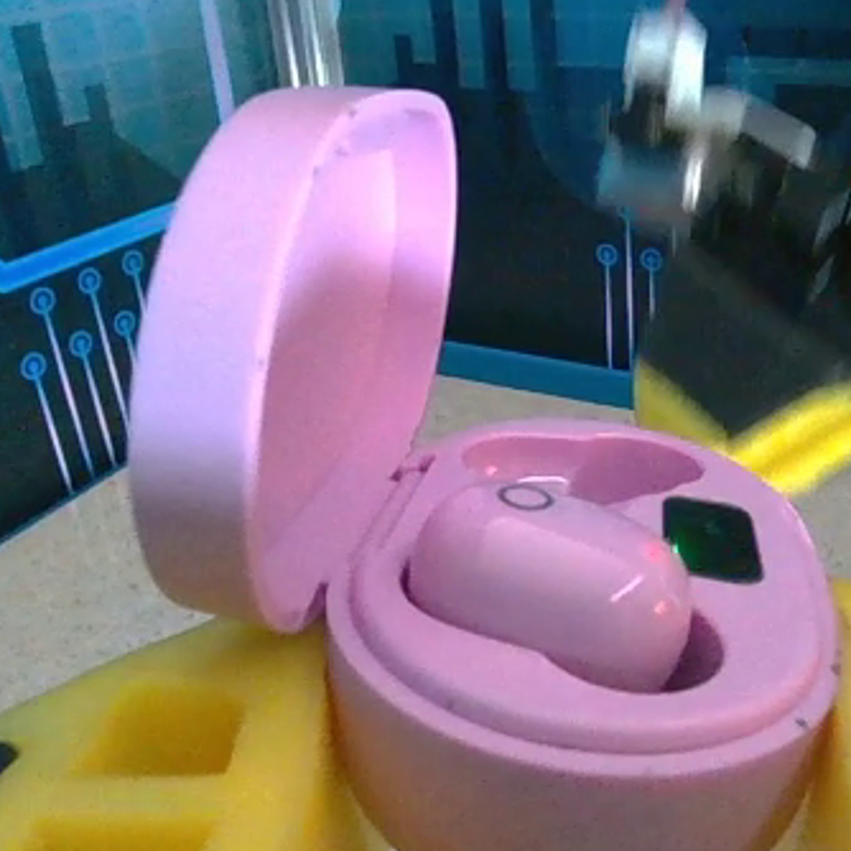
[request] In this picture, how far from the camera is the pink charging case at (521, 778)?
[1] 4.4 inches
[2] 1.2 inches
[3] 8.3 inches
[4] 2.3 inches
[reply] 4
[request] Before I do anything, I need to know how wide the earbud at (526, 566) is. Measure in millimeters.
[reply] 10 millimeters
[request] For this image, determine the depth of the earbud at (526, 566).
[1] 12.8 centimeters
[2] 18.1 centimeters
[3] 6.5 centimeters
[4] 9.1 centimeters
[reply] 3
